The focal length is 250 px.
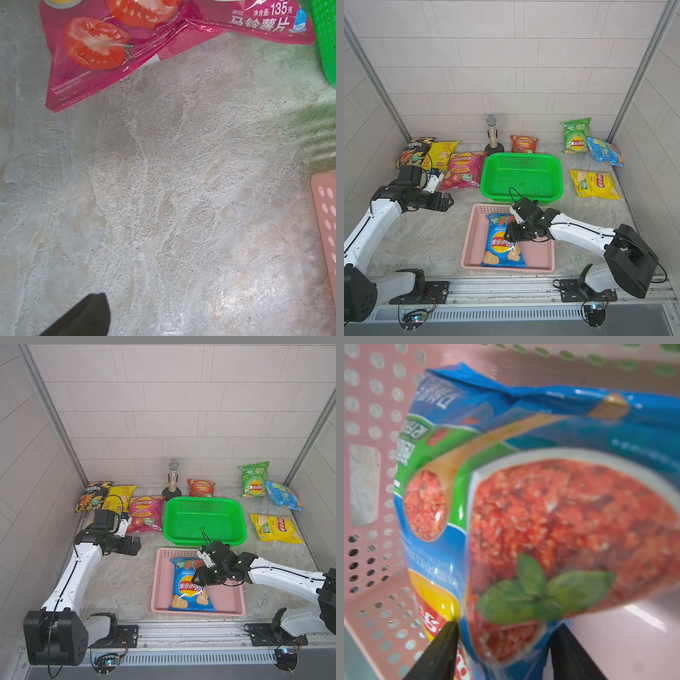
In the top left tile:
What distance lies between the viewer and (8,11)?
252mm

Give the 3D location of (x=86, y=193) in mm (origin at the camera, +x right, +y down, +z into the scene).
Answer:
(-68, 20, 247)

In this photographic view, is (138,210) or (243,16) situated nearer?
(243,16)

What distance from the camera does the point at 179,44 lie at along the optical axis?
0.217 metres

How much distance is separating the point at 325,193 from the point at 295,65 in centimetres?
12.4

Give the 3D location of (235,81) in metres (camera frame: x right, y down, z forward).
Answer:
(0.066, -0.079, 0.237)

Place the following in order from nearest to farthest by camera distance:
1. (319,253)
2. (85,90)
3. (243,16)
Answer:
1. (243,16)
2. (85,90)
3. (319,253)

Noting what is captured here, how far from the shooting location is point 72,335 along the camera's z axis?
84 mm

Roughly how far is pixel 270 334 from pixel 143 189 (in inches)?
7.01

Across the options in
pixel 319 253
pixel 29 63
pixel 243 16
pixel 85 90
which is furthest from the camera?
pixel 29 63

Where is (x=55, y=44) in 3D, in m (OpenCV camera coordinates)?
(-0.069, -0.074, 0.182)

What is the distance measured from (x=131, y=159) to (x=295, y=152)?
6.22 inches

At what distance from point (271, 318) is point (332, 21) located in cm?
26.2

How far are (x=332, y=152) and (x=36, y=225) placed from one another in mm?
281

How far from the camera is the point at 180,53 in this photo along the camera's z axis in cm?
23.9

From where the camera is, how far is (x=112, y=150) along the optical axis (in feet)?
0.805

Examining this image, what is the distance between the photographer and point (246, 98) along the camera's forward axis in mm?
236

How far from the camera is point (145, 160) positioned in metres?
0.243

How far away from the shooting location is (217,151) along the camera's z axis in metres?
0.238

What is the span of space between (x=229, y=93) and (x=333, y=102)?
4.39 inches

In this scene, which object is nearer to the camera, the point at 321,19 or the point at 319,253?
the point at 321,19

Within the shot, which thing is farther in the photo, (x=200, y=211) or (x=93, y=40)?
(x=200, y=211)

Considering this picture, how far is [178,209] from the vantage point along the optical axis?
0.241m
